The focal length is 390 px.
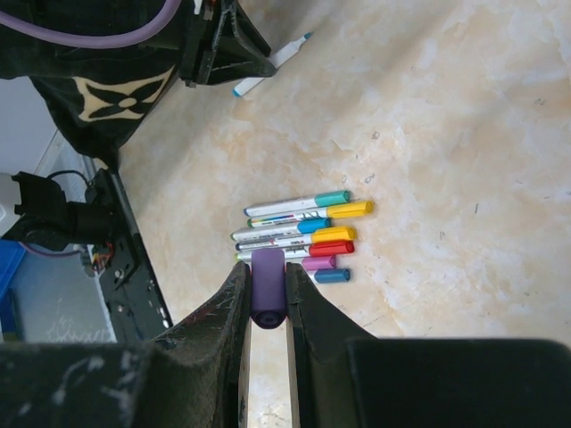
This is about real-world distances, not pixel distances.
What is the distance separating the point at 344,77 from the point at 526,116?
0.527ft

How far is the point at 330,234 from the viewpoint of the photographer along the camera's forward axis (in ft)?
1.125

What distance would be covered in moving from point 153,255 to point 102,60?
0.252 meters

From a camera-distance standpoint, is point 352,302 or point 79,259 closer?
point 352,302

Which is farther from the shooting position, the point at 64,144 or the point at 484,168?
the point at 64,144

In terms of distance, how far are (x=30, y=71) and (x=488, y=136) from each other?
1.638ft

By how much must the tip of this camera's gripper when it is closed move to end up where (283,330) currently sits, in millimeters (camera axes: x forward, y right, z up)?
(231, 2, -93)

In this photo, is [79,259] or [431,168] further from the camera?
[79,259]

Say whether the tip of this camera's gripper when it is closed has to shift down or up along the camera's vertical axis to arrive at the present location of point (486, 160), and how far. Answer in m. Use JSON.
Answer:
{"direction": "up", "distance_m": 0.061}

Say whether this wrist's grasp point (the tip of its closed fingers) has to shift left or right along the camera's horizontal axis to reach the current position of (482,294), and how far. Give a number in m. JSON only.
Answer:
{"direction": "right", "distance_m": 0.145}

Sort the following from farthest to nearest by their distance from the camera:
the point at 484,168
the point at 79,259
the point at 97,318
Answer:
the point at 79,259 → the point at 97,318 → the point at 484,168

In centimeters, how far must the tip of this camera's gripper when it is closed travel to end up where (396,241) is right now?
19.4

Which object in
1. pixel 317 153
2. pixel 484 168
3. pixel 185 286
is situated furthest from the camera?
pixel 185 286

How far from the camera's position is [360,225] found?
0.338 meters

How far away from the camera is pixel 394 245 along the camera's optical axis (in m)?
0.317

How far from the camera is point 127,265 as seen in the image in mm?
547

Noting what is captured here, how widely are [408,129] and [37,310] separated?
2.483 ft

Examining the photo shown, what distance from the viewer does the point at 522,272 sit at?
260 millimetres

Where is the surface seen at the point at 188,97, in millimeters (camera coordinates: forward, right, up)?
(514, -129, 155)

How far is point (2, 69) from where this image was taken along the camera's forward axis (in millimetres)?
462

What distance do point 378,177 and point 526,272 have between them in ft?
0.432

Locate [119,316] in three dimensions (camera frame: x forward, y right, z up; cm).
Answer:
(55.3, -24.0, -14.8)

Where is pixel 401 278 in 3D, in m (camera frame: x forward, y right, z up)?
(0.311, 0.094, -0.052)

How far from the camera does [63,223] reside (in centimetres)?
50.2

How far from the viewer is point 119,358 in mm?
33

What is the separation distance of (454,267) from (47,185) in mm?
499

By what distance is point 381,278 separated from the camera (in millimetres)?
322
